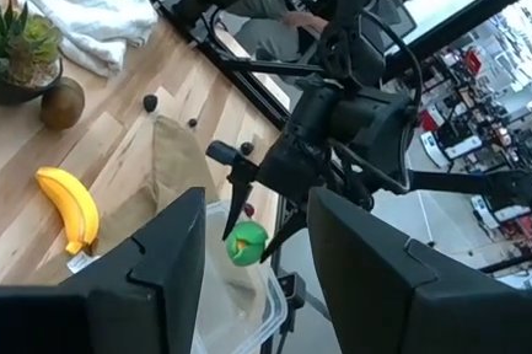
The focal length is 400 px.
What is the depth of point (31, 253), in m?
0.39
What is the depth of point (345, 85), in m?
0.46
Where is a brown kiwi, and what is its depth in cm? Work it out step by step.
Position in the image: (65, 97)
Edges: (62, 78), (62, 129)
Size in the image = 129 - 78 = 51 px
Physical size: about 6.1 cm
Distance = focal length * physical size / size in the image = 400 * 6.1 / 51 = 47.8 cm
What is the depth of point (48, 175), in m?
0.42
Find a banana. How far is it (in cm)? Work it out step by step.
Position in the image: (62, 186)
Edges: (56, 168), (87, 245)
Size in the image = sqrt((87 - 56)^2 + (245 - 168)^2) = 83 px
Physical size: about 9.0 cm
Distance = focal length * physical size / size in the image = 400 * 9.0 / 83 = 43.4 cm
